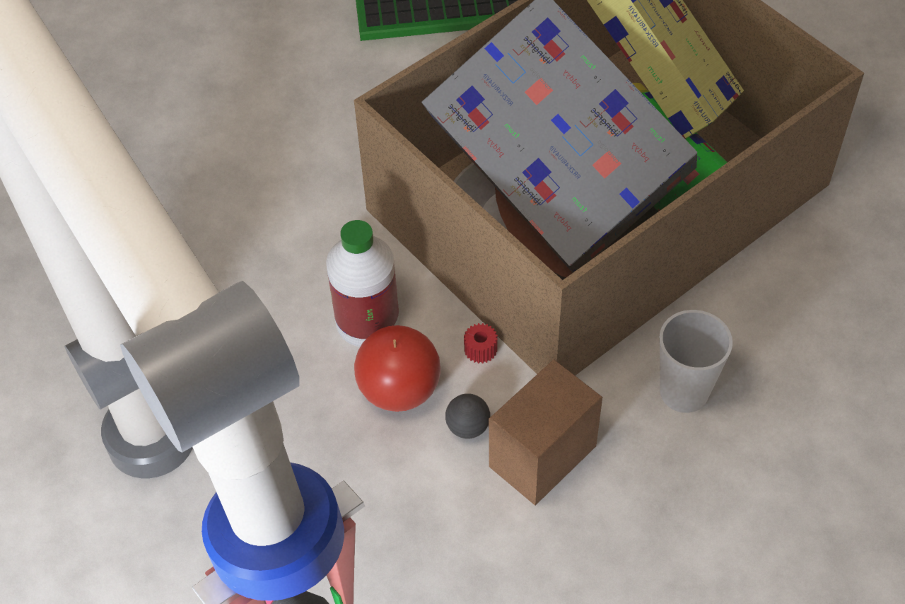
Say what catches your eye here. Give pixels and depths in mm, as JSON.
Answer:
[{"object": "box", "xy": [561, 133], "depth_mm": 1290}, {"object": "ball", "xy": [467, 416], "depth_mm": 1280}]

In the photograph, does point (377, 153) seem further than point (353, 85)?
No

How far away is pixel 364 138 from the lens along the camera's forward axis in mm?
1371

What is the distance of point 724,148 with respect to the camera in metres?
1.511

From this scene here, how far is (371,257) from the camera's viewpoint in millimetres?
1286

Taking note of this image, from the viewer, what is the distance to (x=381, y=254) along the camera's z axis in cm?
129.5

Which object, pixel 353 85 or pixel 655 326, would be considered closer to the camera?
pixel 655 326

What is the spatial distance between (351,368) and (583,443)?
249 millimetres

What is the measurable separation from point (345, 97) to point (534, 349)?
426 millimetres

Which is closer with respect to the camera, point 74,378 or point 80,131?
point 80,131

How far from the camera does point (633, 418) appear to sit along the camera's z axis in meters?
1.321

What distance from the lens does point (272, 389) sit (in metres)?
0.701

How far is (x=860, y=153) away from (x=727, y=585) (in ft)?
1.781

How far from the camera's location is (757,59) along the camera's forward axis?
4.758 feet

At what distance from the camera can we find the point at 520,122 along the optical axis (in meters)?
1.298

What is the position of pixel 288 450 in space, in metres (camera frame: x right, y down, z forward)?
(-0.156, 0.141, 1.309)

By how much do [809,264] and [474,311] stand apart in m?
0.353

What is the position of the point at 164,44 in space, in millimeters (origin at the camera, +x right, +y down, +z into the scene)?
(-342, -305, 1628)
